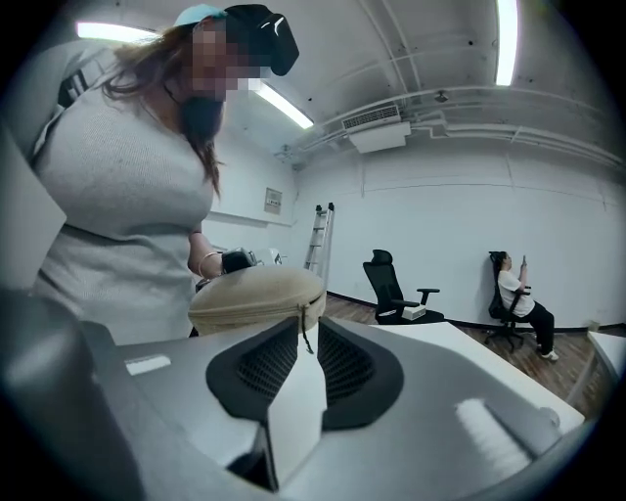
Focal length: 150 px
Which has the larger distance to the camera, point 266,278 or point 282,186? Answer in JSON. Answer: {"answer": "point 282,186"}
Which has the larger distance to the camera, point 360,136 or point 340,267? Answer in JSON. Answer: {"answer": "point 340,267"}
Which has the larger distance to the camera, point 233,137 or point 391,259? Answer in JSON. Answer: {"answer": "point 233,137"}
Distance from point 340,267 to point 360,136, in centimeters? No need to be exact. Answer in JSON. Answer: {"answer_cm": 224}
